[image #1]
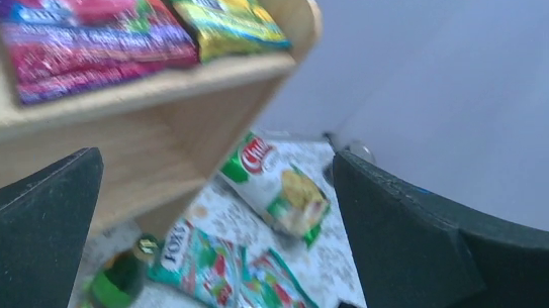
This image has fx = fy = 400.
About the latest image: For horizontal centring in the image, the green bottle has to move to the right.
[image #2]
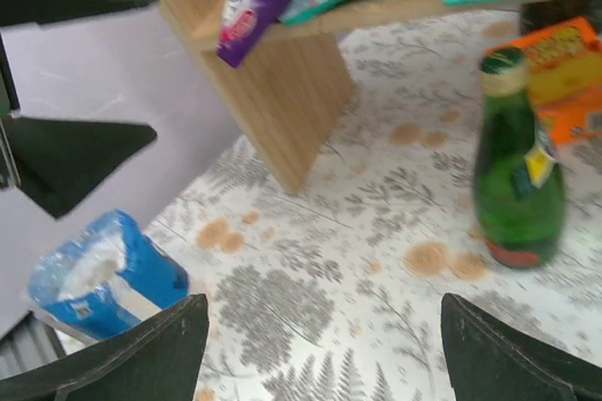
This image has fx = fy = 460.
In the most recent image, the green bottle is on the right.
